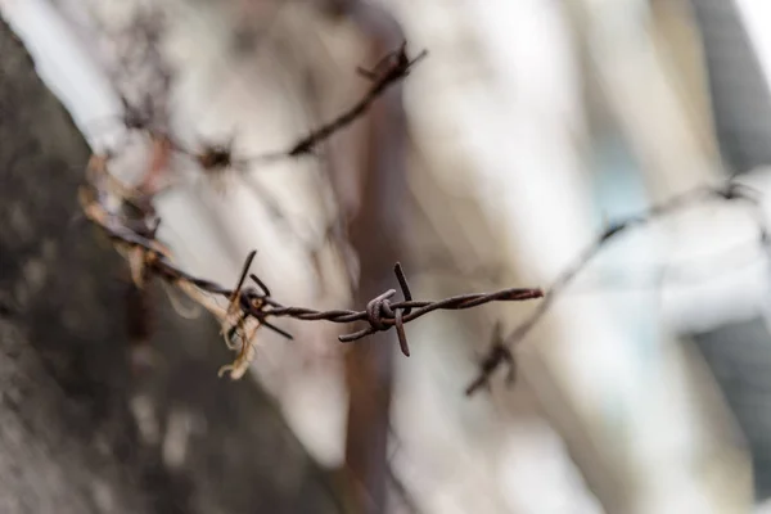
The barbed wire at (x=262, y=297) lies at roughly 16.0 inches from the camera.
